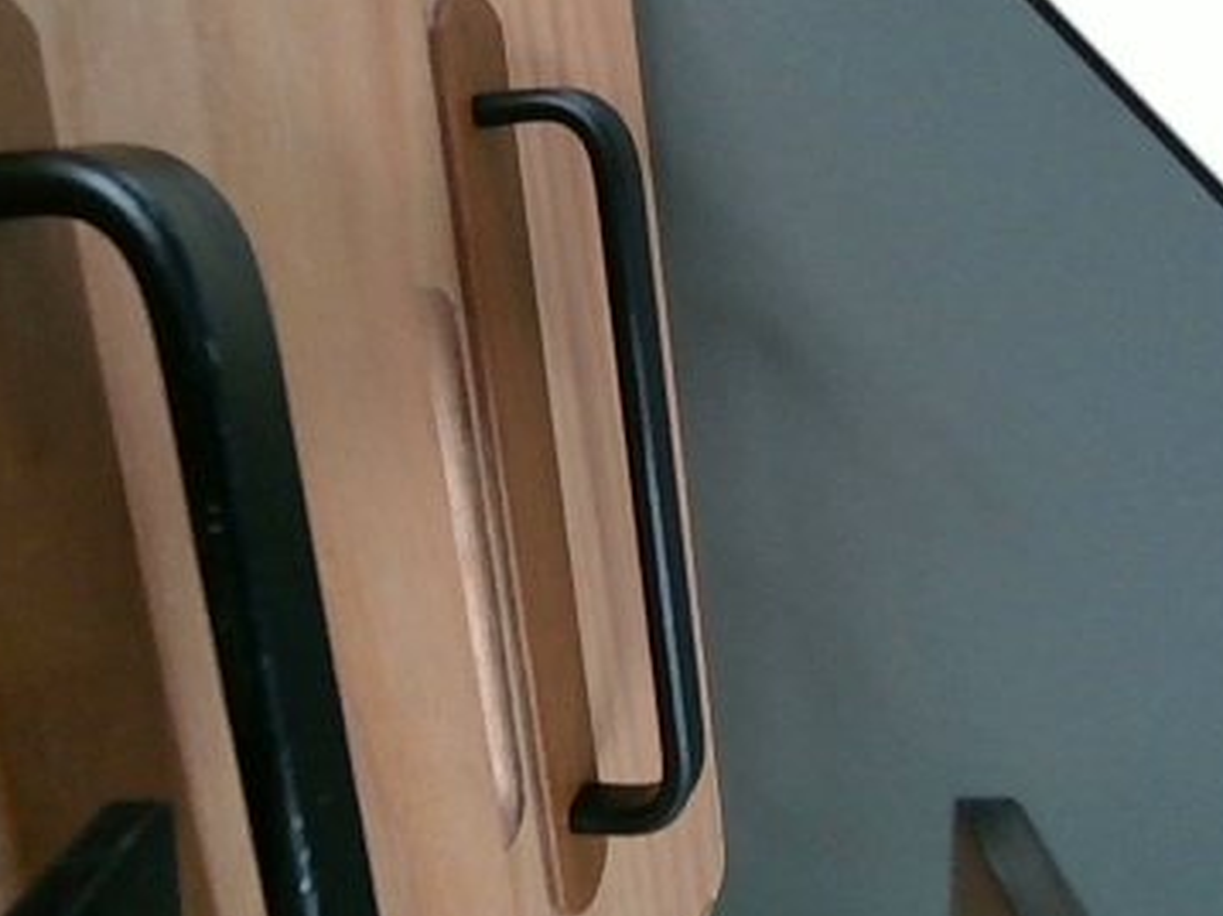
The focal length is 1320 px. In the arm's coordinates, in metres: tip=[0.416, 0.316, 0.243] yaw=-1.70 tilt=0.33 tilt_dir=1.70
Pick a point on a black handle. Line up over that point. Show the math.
Black handle: pixel (606, 811)
Spot straight below the gripper: (879, 370)
Error right in the image ≈ -0.040 m
Error up in the image ≈ -0.077 m
Image right, in the arm's axes = (cos(yaw), sin(yaw)) = (cos(-1.70), sin(-1.70)) = (-0.129, -0.992)
Image up, in the arm's axes = (-sin(yaw), cos(yaw)) = (0.992, -0.129)
Move = error right × image right + error up × image up = -0.040 × (-0.129, -0.992) + (-0.077) × (0.992, -0.129) = (-0.071, 0.050) m
New position = tip + move = (0.416, 0.316) + (-0.071, 0.050) = (0.345, 0.366) m
Length of the move = √((-0.071)² + 0.050²) = 0.087 m
Already lined up (within 0.02 m)? 0.087 ≥ 0.02, so no
